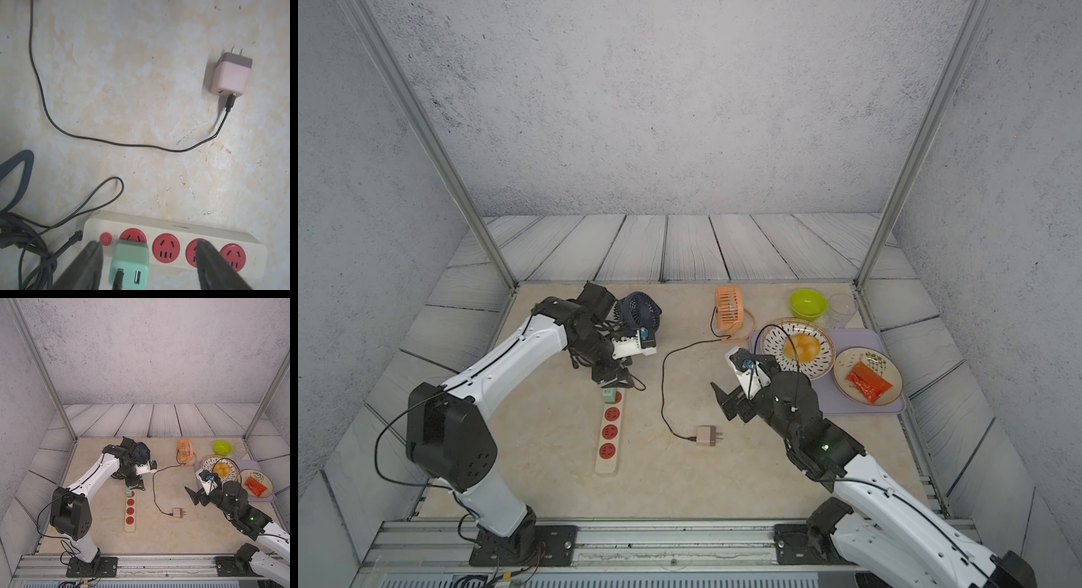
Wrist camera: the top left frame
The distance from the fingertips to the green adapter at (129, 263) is 90 millimetres.
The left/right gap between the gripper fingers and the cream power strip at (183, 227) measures 55 millimetres right.
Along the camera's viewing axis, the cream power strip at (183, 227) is 228 millimetres out.
